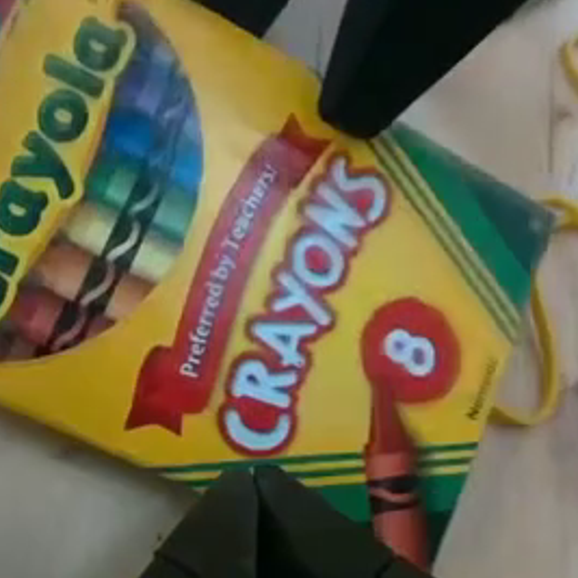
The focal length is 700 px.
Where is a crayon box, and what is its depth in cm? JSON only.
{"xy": [215, 280], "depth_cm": 10.4}
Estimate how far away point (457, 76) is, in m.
0.187
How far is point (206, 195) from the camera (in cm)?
10.5
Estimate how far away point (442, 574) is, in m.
0.126
